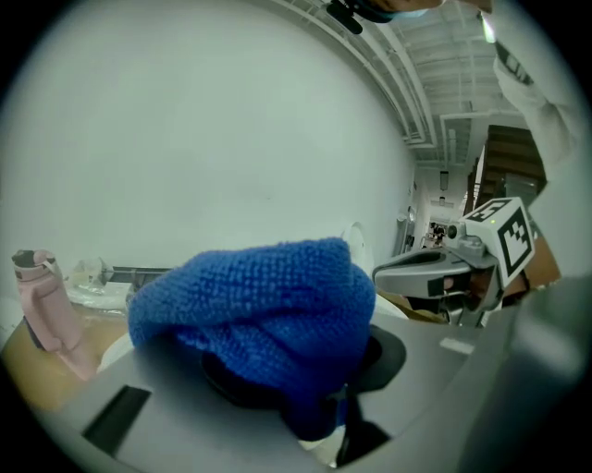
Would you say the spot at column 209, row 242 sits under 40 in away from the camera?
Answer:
yes
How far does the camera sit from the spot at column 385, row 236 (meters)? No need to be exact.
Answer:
1.72 m
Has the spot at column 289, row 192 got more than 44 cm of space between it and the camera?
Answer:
yes
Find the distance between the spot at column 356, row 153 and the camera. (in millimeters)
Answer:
1019 mm
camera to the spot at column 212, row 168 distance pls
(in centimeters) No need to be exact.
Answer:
50 cm
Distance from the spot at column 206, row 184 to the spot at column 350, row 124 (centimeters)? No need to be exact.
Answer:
114 cm
